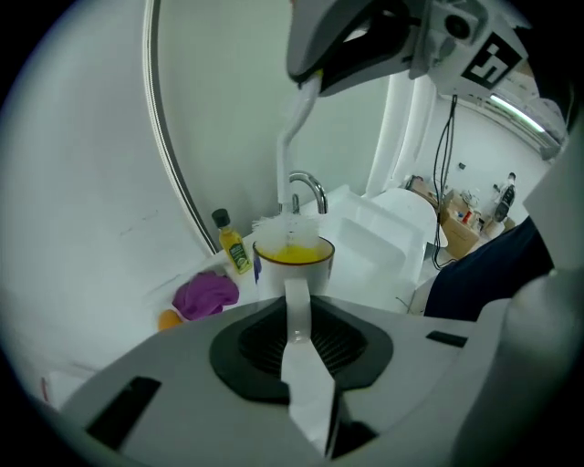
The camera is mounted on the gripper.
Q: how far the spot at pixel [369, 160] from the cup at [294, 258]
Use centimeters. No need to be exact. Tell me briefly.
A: Around 148 centimetres.
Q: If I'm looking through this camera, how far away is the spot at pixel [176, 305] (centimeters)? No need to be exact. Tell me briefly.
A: Looks like 29 centimetres.
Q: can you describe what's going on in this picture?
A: a gripper's view of a bristly brush with a white handle over a white cup with a dark rim, with a sink, a bottle and a purple cloth nearby.
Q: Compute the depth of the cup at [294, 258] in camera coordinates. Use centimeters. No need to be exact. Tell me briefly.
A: Depth: 11 centimetres.
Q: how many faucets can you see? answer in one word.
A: one
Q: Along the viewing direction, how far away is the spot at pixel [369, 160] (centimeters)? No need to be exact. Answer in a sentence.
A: I'd estimate 117 centimetres.
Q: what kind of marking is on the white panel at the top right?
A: a black and white square marker
